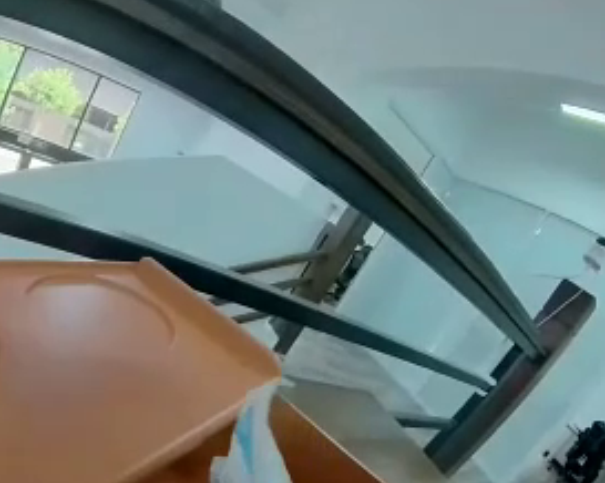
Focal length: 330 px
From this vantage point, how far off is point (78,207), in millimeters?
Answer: Point (78,207) sits about 1680 mm away.
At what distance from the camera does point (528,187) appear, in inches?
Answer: It's about 149.9 in away.
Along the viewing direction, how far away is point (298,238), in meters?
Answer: Approximately 2.552 m.
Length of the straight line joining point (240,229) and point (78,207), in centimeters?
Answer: 99.4 cm
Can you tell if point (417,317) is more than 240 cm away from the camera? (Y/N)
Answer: Y.
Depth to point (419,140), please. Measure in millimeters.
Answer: Around 4586 mm.
